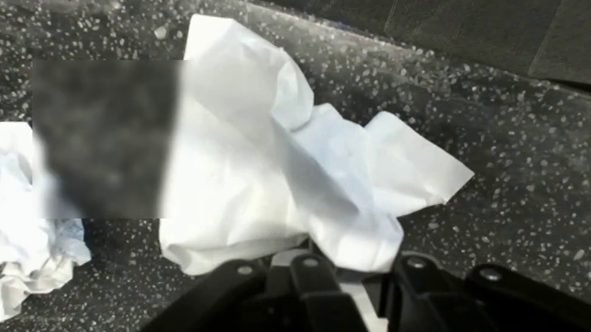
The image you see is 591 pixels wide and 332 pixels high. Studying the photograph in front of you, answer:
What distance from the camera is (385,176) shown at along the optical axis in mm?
170

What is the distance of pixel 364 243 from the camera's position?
14.7 centimetres

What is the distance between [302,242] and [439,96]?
0.261 feet

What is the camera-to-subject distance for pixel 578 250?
0.610ft

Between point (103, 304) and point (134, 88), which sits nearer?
point (134, 88)

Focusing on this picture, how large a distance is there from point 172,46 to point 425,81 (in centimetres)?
10.8

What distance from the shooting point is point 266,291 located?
116 mm

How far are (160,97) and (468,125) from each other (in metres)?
0.132

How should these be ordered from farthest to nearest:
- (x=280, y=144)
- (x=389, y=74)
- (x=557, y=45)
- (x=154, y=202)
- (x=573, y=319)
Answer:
1. (x=557, y=45)
2. (x=154, y=202)
3. (x=389, y=74)
4. (x=280, y=144)
5. (x=573, y=319)

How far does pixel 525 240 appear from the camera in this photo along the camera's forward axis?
0.618ft

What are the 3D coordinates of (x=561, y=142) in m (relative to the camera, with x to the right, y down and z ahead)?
(0.101, -0.009, 0.177)

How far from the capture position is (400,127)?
17.8 cm

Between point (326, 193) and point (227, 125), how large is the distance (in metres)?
0.047

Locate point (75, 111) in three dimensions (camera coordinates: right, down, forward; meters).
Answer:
(-0.106, -0.026, 0.207)

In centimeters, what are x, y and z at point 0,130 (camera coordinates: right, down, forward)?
(-13.7, -1.7, 19.6)

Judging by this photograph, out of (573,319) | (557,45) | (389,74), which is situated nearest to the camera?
(573,319)

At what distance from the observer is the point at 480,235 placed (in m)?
0.191

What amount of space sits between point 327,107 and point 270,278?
0.273 ft

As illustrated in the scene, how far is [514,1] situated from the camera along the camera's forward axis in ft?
3.043

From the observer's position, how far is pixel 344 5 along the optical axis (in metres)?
0.978

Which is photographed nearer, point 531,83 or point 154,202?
point 531,83

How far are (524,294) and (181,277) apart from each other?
15.7 centimetres
